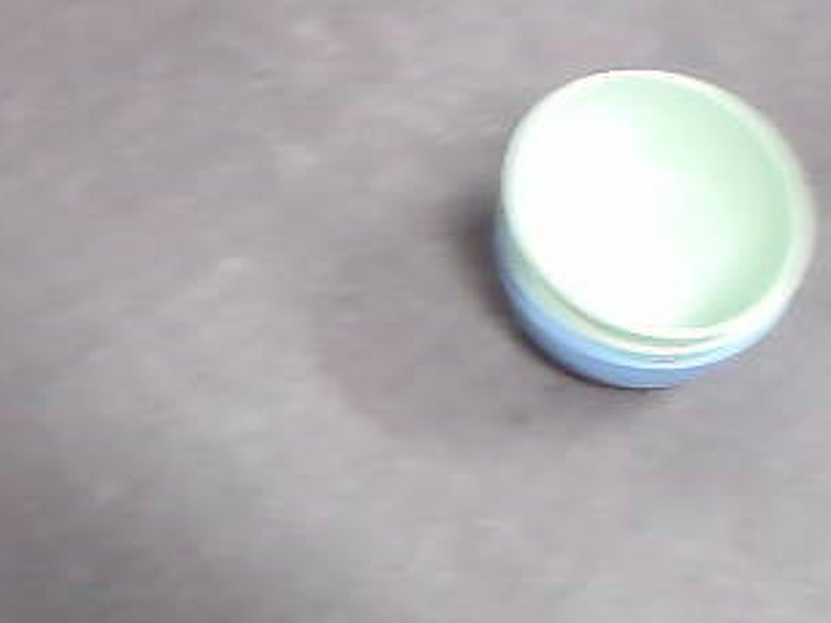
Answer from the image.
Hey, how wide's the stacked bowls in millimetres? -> Approximately 152 millimetres.
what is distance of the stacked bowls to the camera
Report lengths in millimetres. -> Approximately 625 millimetres.
